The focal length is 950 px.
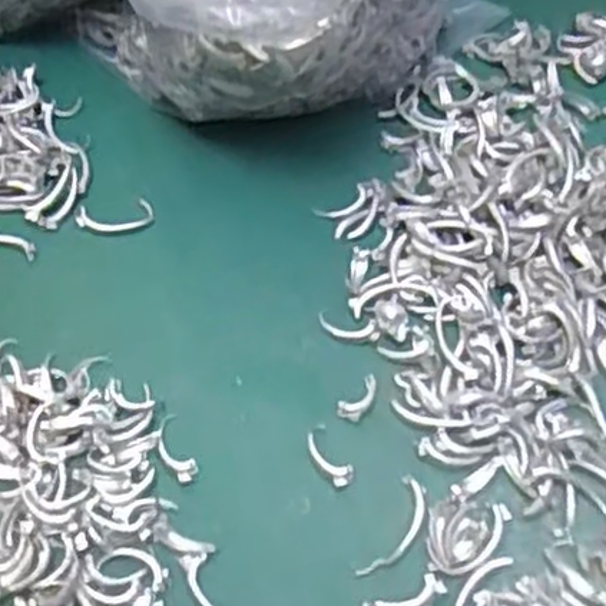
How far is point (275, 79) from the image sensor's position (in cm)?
33.9

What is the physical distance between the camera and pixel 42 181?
377 millimetres

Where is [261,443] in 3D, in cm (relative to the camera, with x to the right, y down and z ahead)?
(-1.5, 4.6, 32.5)

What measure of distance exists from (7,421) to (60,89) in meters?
0.167

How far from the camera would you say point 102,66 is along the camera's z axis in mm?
420

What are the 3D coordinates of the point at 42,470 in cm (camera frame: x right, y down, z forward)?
(-8.6, 5.4, 31.2)

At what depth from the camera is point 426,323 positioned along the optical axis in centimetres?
35.0

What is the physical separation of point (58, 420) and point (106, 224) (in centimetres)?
9.0

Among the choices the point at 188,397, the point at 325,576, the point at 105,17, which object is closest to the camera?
the point at 325,576

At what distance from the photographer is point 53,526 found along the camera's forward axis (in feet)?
0.987

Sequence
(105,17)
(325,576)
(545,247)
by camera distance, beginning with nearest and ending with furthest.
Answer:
(325,576) → (545,247) → (105,17)

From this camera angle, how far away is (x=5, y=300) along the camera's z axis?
0.351 m

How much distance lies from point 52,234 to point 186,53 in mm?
91

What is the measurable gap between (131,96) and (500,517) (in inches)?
9.04

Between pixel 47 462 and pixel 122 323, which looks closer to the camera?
pixel 47 462

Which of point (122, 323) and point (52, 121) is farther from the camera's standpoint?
point (52, 121)

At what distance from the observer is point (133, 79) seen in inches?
16.39

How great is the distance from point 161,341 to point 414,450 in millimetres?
95

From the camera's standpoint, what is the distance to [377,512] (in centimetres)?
31.4

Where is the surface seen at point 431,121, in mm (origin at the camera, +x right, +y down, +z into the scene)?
(54, -77, 404)

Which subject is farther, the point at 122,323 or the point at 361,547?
the point at 122,323

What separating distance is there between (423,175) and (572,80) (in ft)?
0.288

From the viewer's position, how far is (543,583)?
0.984ft
